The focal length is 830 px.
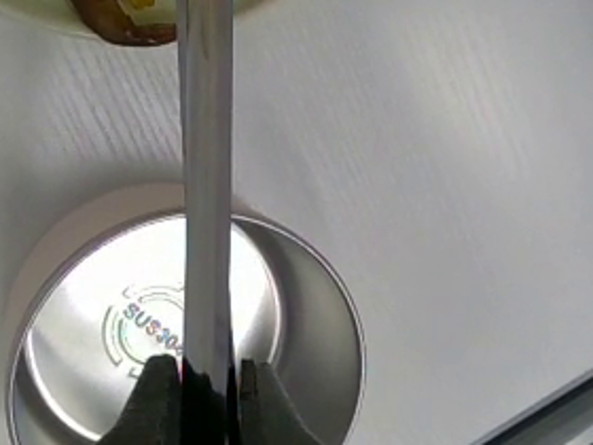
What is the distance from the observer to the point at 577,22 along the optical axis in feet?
1.156

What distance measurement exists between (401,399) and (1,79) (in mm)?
210

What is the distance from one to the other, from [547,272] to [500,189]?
1.86 inches

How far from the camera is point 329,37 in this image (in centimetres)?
31.4

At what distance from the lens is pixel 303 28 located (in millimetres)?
310

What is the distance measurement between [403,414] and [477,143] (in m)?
0.120

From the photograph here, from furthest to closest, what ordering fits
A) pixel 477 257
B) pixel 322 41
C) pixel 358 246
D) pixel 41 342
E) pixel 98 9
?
1. pixel 477 257
2. pixel 358 246
3. pixel 322 41
4. pixel 41 342
5. pixel 98 9

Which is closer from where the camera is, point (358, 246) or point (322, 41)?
point (322, 41)

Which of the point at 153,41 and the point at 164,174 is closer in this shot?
the point at 153,41

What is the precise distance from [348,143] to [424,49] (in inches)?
1.84

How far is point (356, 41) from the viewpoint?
0.318 metres

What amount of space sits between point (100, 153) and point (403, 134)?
12.0cm

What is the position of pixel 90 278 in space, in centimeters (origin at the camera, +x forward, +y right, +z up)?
(29.0, -7.4, -2.0)

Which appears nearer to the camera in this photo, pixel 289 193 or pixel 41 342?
pixel 41 342

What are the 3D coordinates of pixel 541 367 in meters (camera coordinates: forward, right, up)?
(0.384, 0.112, -0.067)

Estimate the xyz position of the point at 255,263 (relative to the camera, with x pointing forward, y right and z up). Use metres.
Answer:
(0.312, -0.016, -0.016)

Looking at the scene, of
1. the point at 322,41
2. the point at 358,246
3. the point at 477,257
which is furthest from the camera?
the point at 477,257

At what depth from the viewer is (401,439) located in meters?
0.364

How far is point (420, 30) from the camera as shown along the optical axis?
327 millimetres

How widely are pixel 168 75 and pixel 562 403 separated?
9.51 inches

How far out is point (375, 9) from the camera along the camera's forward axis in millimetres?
318

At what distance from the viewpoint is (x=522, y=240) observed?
365 mm

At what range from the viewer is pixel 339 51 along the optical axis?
12.46 inches
